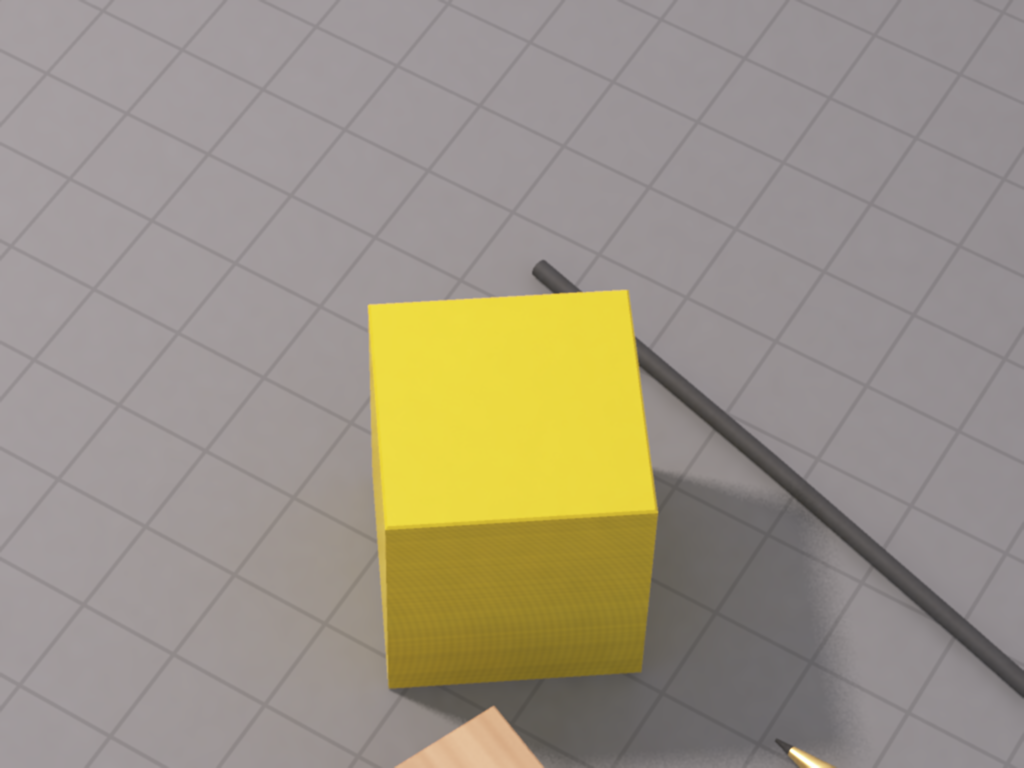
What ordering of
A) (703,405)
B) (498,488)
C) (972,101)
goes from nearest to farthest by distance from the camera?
1. (498,488)
2. (703,405)
3. (972,101)

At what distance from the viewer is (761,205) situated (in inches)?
32.00

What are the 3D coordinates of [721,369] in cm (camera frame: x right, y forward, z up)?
(4.9, 78.5, 0.3)

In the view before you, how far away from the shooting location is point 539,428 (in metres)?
0.69

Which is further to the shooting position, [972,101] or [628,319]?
[972,101]

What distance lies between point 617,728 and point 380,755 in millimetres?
52

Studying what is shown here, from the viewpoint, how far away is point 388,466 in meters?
0.69

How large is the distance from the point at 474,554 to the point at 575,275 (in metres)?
0.13

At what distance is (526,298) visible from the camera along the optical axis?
713mm

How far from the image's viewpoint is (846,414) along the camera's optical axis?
2.554 ft

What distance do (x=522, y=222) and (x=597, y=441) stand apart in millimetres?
127

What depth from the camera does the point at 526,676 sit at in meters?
0.73

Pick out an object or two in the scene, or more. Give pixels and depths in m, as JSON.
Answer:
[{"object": "block", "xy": [510, 488], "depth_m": 0.686}]

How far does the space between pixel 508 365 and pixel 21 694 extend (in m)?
0.13

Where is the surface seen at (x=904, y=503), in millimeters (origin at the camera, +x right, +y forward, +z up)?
(90, 765, -27)

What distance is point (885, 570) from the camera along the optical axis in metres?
0.75

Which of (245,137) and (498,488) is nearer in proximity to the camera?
(498,488)

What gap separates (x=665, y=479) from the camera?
76.7 cm
